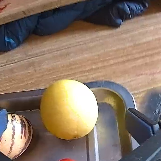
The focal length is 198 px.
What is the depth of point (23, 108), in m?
0.238
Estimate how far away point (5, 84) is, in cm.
28.0
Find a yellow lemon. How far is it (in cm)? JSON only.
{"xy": [69, 109], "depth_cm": 16.8}
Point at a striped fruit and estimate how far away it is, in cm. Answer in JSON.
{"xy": [16, 137], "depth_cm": 17.7}
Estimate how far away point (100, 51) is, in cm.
27.7
